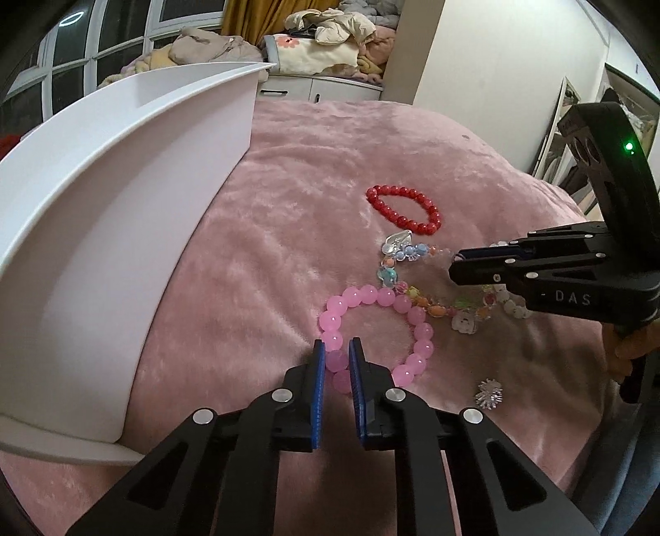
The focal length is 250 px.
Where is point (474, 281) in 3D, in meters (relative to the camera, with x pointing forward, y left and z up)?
(0.155, -0.097, 0.002)

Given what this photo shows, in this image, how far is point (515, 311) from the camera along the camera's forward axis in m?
0.167

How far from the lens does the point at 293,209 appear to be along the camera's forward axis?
0.184 metres

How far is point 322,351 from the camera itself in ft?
0.361

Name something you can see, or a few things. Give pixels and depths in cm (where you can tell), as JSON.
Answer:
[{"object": "pink bracelet", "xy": [417, 316]}, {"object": "small silver brooch", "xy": [489, 394], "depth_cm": 12.4}, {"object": "multicoloured bracelet", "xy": [388, 274]}, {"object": "pink plush blanket", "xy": [314, 231], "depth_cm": 17.5}, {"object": "white tray", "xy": [124, 186], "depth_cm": 6.2}]

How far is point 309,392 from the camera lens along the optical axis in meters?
0.080

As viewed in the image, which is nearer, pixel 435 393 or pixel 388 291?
pixel 435 393

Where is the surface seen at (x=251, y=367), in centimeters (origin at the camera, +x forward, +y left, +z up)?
(10.4, 3.6, -3.7)

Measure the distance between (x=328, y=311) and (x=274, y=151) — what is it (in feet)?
0.617

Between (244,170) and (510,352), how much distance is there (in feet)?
0.882

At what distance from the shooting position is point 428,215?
0.742 feet

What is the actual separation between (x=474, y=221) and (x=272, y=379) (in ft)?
0.750

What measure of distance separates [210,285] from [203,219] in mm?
62

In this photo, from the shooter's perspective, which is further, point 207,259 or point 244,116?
point 244,116

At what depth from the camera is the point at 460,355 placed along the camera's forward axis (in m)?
0.143

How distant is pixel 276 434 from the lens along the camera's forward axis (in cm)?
6.3

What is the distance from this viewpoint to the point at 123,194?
6.3cm

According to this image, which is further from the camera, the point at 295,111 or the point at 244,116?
the point at 295,111
